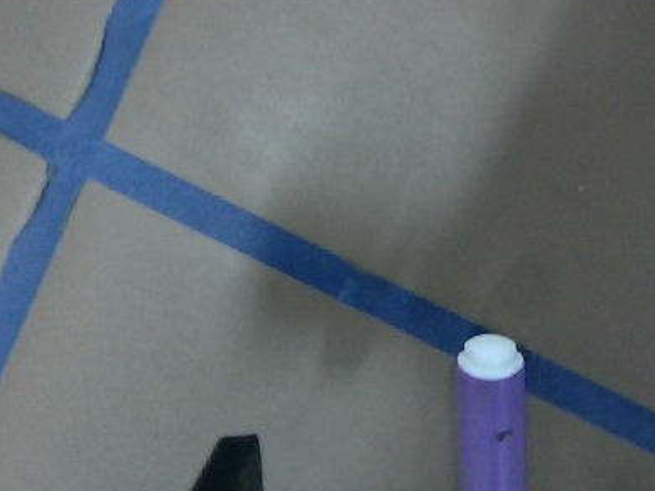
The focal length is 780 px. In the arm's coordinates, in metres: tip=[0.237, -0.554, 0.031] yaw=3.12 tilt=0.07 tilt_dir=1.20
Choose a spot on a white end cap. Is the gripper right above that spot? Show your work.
White end cap: pixel (488, 358)
Going straight down, the gripper lands at: (491, 403)
Error right in the picture ~ 0.000 m
Error up in the picture ~ 0.010 m
Picture right, in the arm's axes = (cos(yaw), sin(yaw)) = (cos(3.12), sin(3.12)) = (-1.000, 0.022)
Picture up, in the arm's axes = (-sin(yaw), cos(yaw)) = (-0.022, -1.000)
Move = error right * picture right + error up * picture up = 0.000 * (-1.000, 0.022) + 0.010 * (-0.022, -1.000) = (0.000, -0.010) m
Target = tip + move = (0.237, -0.554) + (0.000, -0.010) = (0.237, -0.564) m
Distance to move = sqrt(0.000**2 + (-0.010)**2) = 0.010 m
Lined up (within 0.02 m)? 0.010 < 0.02, so yes
